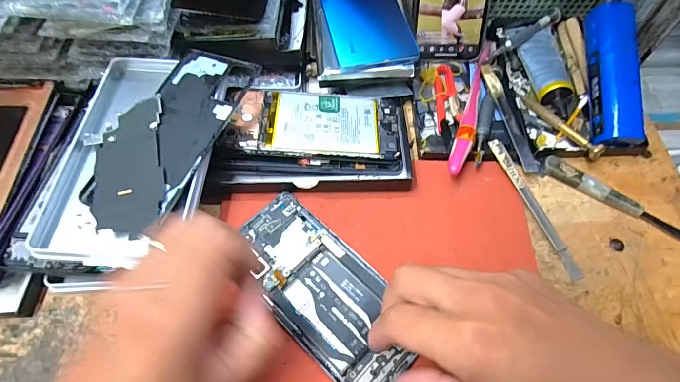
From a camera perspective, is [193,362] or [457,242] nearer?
[193,362]

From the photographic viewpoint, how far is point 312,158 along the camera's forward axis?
324mm

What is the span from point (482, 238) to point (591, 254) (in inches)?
3.44

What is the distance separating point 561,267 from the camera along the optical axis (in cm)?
30.0

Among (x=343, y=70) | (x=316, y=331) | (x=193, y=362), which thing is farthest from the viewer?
(x=343, y=70)

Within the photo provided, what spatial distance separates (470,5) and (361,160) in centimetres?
19.7

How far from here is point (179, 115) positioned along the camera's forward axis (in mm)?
305

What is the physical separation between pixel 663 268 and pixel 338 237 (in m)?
0.257

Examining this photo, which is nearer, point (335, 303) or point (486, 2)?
point (335, 303)

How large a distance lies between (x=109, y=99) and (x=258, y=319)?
0.804 feet

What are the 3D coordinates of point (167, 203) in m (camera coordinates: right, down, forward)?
(-0.122, 0.009, 0.270)

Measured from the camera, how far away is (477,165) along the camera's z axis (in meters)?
0.337

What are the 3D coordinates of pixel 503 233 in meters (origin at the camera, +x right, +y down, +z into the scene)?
(0.133, 0.034, 0.311)

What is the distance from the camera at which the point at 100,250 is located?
25.5cm

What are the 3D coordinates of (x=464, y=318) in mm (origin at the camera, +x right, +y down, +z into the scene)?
(59, 61, 182)

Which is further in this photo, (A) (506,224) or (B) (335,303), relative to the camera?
(A) (506,224)

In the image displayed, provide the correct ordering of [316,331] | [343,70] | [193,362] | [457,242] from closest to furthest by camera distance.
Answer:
[193,362]
[316,331]
[457,242]
[343,70]

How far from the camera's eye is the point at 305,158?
32.8 cm

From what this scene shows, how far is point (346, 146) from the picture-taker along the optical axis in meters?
0.327

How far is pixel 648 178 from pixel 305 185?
0.303 meters

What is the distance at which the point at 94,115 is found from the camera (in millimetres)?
309

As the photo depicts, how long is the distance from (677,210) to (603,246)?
0.081 metres

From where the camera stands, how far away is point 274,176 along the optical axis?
328mm
